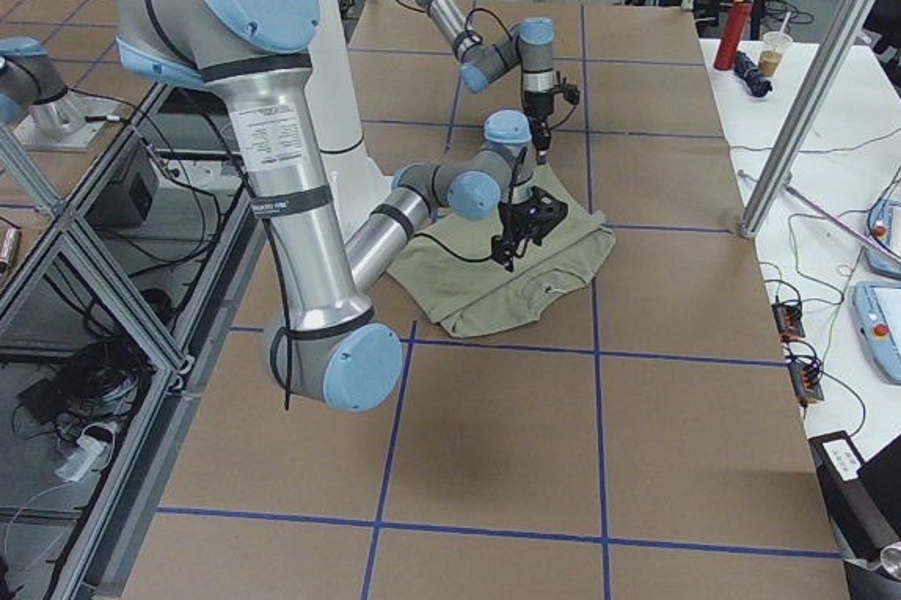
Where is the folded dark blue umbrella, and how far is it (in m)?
(744, 68), 2.025 m
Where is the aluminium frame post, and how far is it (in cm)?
(848, 18), 101.6 cm
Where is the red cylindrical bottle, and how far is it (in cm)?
(736, 21), 195.2 cm
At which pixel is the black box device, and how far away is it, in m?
(131, 195), 2.430 m
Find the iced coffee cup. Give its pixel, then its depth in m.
(774, 46), 2.019 m
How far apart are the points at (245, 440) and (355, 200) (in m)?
0.62
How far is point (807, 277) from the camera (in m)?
1.50
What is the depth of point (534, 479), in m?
1.07
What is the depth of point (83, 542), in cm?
170.8
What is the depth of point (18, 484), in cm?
183.2
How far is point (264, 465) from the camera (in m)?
1.08
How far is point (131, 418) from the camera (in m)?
1.95
